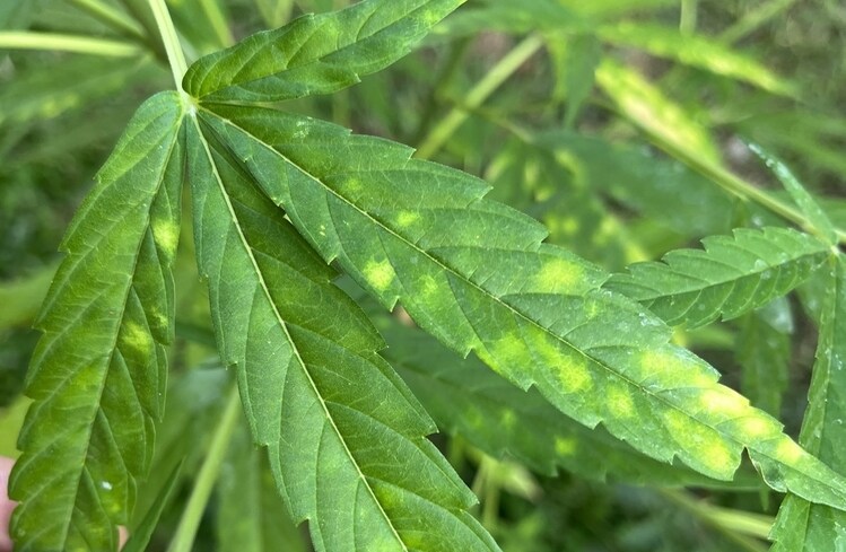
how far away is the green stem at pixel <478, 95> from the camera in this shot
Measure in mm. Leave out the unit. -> 321
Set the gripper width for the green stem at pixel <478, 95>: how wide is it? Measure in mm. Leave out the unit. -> 4
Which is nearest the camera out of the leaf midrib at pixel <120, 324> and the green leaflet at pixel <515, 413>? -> leaf midrib
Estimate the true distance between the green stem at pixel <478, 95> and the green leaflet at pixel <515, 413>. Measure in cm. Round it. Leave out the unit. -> 13
